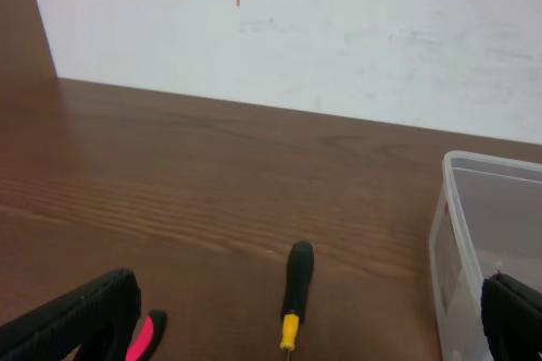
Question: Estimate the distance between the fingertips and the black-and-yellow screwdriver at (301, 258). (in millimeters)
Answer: I estimate 229 mm.

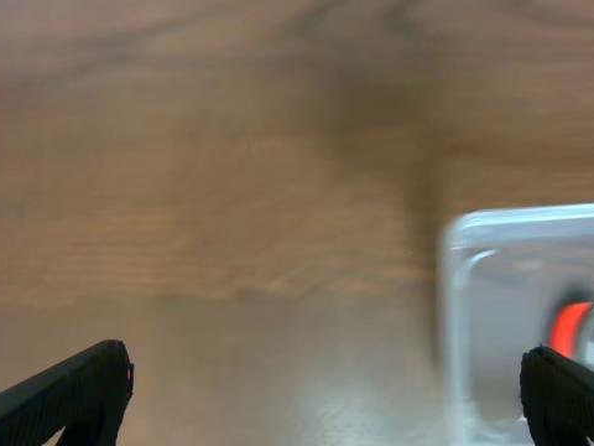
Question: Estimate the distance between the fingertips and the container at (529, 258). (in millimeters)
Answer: I estimate 283 mm.

